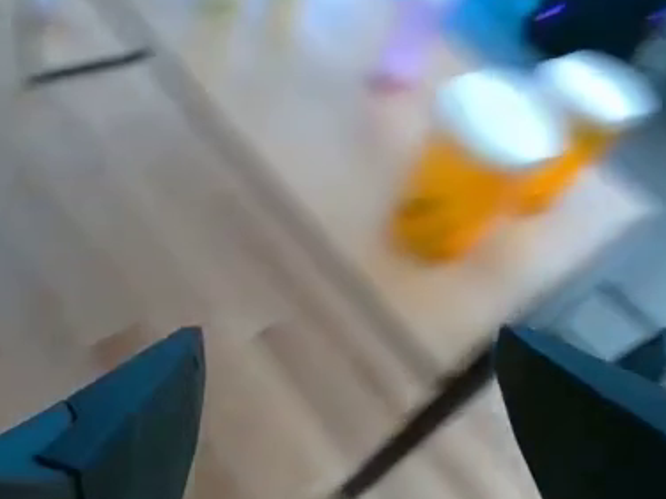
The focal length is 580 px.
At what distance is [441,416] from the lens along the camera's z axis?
230mm

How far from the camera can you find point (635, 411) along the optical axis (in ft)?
0.23

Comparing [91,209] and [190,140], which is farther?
[190,140]

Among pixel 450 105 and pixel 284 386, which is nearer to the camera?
pixel 450 105

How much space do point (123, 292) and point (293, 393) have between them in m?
0.13

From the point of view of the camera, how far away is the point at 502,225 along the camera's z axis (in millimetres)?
290

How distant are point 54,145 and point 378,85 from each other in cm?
25.2

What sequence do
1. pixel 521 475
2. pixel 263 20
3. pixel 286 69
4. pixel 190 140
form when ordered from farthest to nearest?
pixel 190 140
pixel 521 475
pixel 263 20
pixel 286 69

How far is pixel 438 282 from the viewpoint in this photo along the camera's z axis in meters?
0.25

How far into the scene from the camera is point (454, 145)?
0.697ft

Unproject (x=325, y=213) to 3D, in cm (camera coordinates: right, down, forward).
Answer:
(-0.4, -1.6, 25.6)

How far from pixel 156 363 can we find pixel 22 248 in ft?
1.06

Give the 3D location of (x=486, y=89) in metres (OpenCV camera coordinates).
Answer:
(0.060, -0.063, 0.228)

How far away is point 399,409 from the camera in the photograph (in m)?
0.38

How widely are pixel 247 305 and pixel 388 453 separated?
154 mm

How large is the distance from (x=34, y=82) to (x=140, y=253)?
19.1 cm

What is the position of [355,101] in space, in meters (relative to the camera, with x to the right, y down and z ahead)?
(0.012, -0.082, 0.318)

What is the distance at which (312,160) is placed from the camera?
27.6cm

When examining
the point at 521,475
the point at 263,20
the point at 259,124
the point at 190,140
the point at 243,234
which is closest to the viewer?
the point at 259,124

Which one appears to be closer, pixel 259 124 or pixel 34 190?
pixel 259 124

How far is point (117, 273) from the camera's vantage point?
0.37m

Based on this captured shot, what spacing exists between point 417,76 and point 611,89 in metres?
0.12

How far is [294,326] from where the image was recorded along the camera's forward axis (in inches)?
15.39
